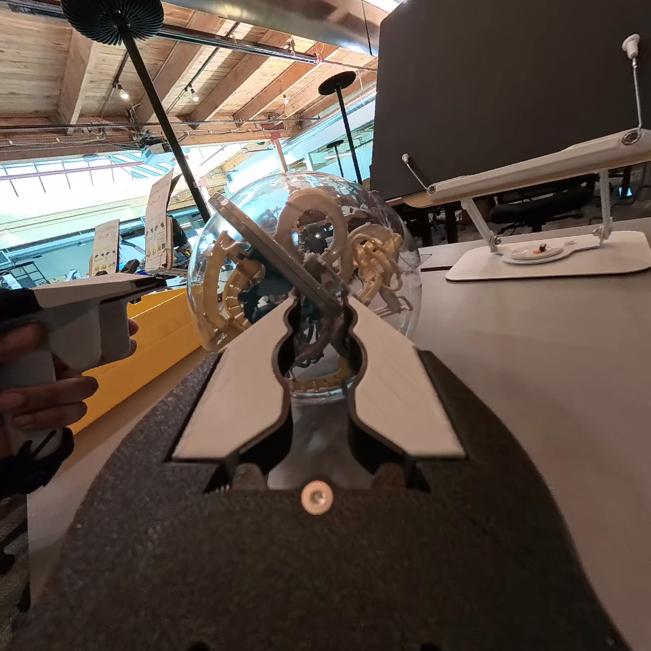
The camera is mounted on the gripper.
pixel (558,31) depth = 28.1 cm
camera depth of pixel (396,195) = 44.8 cm
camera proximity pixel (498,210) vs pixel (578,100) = pixel (578,100)
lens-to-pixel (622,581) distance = 11.2 cm
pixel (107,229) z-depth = 212.7 cm
